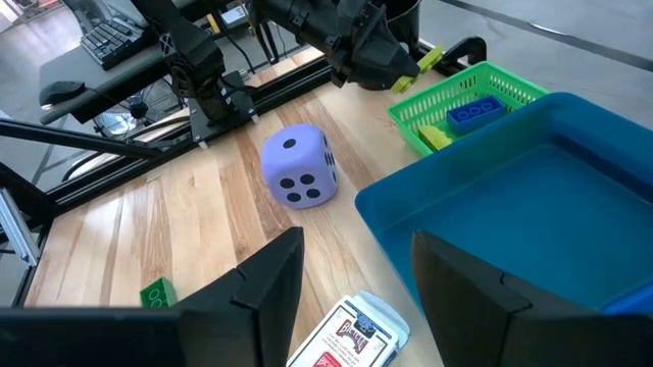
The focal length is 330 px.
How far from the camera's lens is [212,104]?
0.584 metres

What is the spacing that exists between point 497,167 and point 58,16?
5830 mm

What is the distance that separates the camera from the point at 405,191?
13.92 inches

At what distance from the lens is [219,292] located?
0.208ft

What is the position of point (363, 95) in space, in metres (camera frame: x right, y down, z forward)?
(0.064, -0.155, 0.573)

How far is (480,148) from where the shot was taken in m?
0.355

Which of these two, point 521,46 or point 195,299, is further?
point 521,46

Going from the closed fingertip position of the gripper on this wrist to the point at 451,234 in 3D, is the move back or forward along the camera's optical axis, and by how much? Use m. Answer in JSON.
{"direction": "forward", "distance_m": 0.237}

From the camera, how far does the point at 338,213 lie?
41.3 centimetres

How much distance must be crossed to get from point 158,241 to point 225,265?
0.454ft

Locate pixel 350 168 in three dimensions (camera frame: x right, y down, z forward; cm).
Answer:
(3.3, -2.3, 45.9)

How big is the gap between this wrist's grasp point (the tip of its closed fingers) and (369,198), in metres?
0.232

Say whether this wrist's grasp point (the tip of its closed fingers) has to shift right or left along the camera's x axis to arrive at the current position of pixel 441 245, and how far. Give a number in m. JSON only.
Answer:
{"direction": "right", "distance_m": 0.021}

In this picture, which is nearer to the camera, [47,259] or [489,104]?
[489,104]

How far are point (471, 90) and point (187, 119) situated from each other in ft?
1.790

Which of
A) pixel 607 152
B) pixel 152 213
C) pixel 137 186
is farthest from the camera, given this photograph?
pixel 137 186

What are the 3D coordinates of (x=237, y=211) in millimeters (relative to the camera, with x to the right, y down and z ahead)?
(-127, 38, 471)

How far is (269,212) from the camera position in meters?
0.449

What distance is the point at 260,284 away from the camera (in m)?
0.067

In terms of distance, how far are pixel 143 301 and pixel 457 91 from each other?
47.4 cm

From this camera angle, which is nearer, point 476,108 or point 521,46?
point 476,108

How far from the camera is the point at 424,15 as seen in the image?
2.680 meters

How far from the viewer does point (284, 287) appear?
7.8 centimetres

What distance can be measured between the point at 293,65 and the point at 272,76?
0.170 feet

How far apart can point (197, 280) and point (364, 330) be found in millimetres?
227

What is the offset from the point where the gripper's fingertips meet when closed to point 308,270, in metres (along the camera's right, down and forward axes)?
(-0.030, 0.077, 0.262)

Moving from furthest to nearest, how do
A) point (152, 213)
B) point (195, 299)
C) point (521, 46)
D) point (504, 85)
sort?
point (521, 46)
point (152, 213)
point (504, 85)
point (195, 299)
